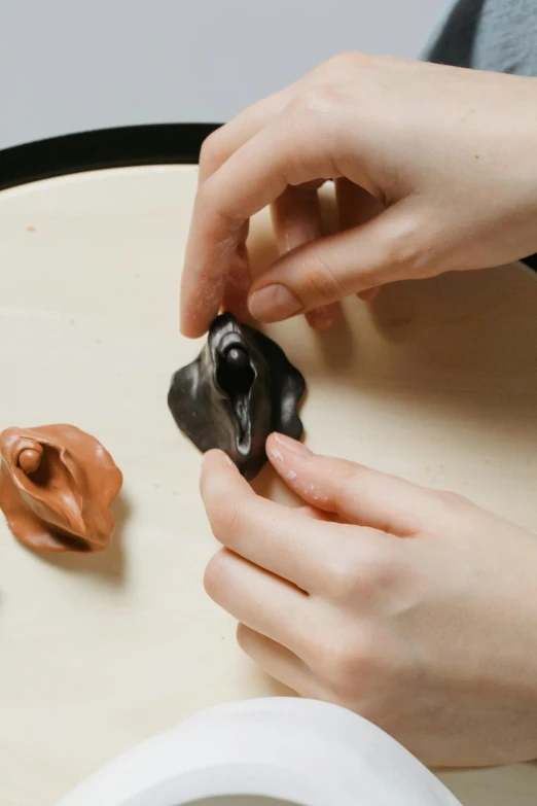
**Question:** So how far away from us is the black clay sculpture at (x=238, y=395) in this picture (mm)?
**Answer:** 342 millimetres.

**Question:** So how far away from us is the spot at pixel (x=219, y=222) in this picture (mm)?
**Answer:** 341 millimetres.

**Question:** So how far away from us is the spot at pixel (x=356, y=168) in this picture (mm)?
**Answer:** 333 millimetres.

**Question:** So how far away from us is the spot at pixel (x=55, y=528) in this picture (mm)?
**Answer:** 336 millimetres.

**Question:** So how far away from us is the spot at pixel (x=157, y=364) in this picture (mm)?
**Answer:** 360 millimetres.

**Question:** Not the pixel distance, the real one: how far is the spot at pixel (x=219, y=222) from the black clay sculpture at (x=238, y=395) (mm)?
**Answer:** 52 millimetres.

